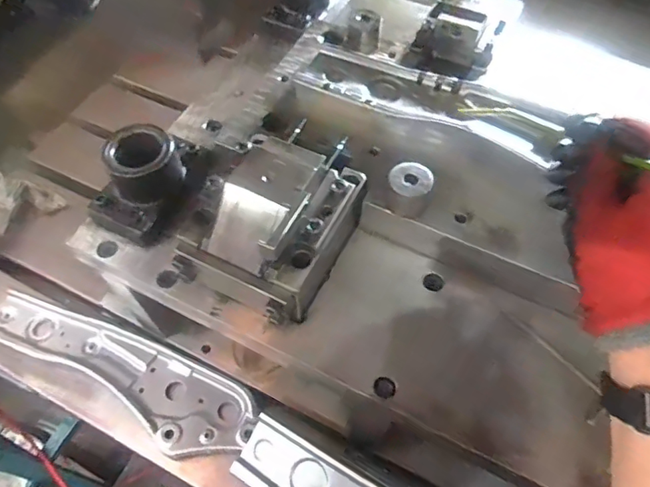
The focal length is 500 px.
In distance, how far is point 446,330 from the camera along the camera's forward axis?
497 millimetres

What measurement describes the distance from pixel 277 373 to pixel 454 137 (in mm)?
344

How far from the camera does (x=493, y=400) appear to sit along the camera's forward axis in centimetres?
46.2

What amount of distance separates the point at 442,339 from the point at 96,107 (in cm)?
88.4

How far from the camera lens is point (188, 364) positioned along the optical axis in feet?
2.242

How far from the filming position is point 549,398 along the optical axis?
443 mm

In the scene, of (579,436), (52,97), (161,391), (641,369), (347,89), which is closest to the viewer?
(641,369)

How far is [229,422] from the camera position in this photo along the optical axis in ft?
2.134

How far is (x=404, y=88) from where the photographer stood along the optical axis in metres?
0.564

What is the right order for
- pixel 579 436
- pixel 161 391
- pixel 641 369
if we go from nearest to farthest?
pixel 641 369
pixel 579 436
pixel 161 391

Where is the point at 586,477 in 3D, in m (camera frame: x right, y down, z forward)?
(0.210, 0.188, 0.404)

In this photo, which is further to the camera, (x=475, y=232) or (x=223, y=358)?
(x=223, y=358)

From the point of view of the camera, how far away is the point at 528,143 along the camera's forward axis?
0.519m

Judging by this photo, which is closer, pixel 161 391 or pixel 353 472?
pixel 353 472

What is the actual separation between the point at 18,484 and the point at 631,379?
3.724 ft

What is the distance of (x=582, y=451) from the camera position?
41.3cm

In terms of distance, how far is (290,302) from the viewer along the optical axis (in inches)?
17.35

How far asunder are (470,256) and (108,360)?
1.639ft

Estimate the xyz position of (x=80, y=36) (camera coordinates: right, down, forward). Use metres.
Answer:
(-0.994, -0.839, 2.049)

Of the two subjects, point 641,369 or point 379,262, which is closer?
point 641,369

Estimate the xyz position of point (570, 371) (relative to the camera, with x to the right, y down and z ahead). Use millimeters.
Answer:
(213, 111, 440)

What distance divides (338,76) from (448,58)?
13.8 centimetres

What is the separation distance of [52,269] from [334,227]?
1.829ft
